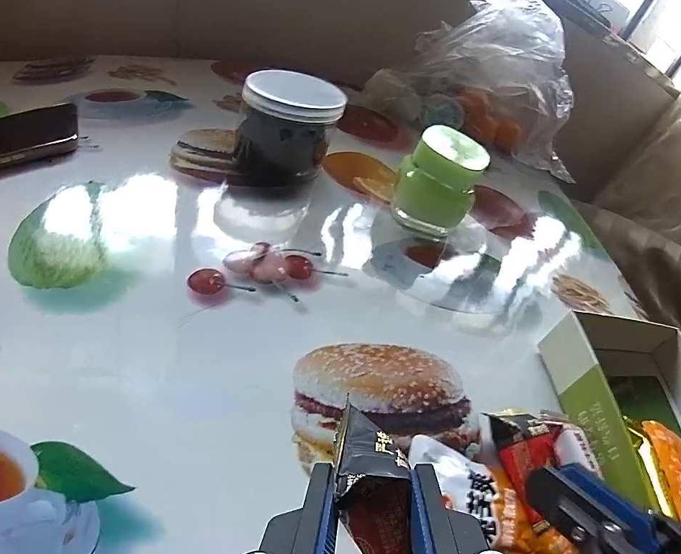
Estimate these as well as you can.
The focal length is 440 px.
Q1. Find the difference in distance from the camera, pixel column 647, row 199 versus pixel column 170, row 483.
[a] 0.482 metres [b] 0.168 metres [c] 0.818 metres [d] 0.285 metres
A1. a

Q2. I'm wondering how far pixel column 647, row 199 is from pixel column 512, row 131.
[a] 0.272 metres [b] 0.383 metres
A2. b

Q3. Tell me the distance between the camera and pixel column 232, row 397.
[a] 0.363 metres [b] 0.177 metres [c] 0.742 metres [d] 1.521 metres
A3. b

